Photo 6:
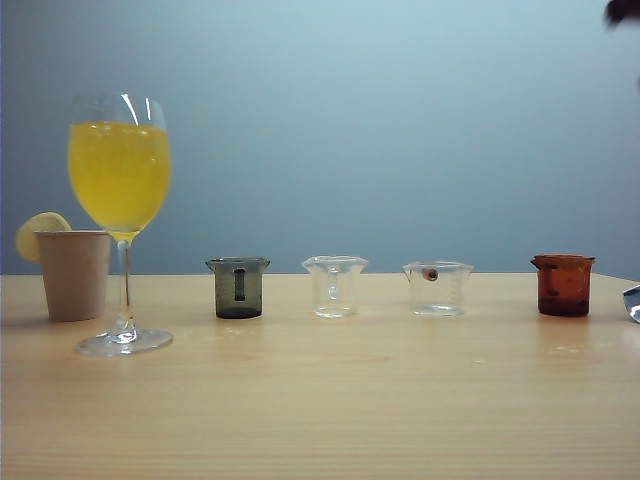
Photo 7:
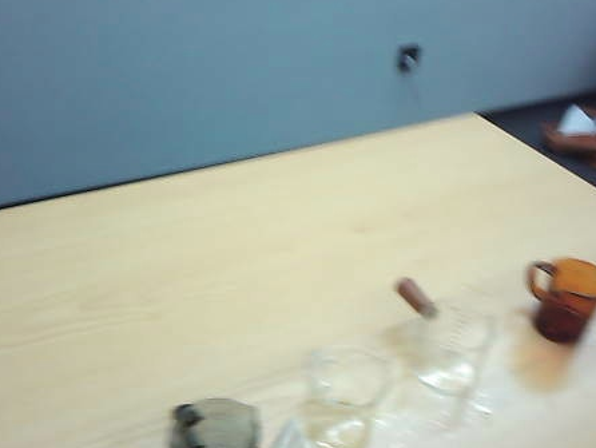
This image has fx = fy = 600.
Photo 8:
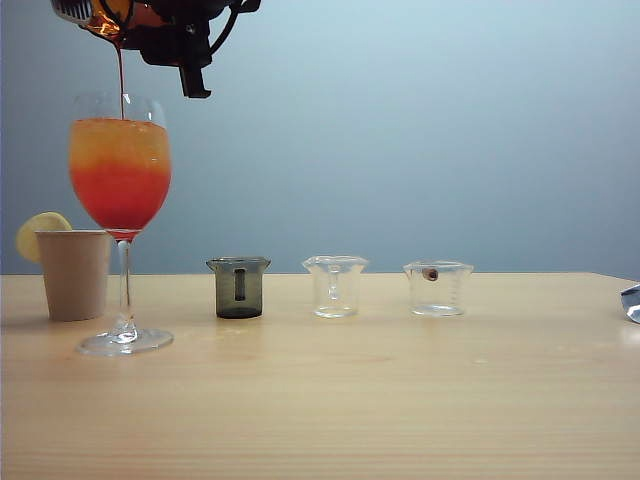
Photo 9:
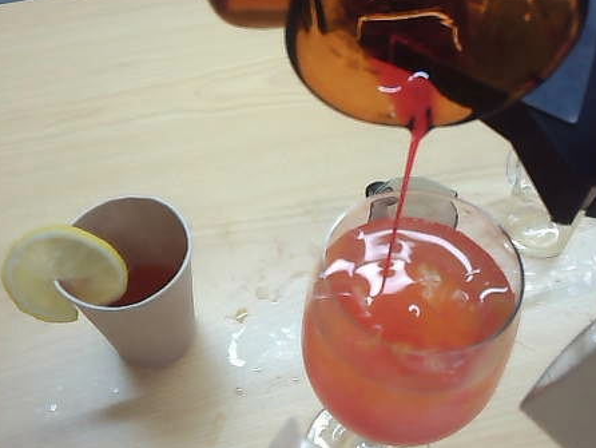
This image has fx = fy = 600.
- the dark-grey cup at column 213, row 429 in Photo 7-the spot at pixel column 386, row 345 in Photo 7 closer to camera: The dark-grey cup at column 213, row 429 in Photo 7.
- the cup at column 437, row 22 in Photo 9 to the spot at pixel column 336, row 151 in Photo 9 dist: 36.7 cm.
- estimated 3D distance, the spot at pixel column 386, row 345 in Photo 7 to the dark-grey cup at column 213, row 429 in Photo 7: 19.3 cm.
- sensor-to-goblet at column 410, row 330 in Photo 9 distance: 20.0 cm.
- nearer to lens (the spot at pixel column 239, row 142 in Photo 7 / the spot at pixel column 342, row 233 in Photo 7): The spot at pixel column 342, row 233 in Photo 7.
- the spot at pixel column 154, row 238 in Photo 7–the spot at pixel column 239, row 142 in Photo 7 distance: 136.7 cm.
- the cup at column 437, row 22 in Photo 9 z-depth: 13.7 cm.
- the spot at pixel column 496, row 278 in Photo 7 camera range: 63.4 cm.
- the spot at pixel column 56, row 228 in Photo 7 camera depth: 65.9 cm.
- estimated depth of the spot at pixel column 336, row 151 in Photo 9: 50.4 cm.
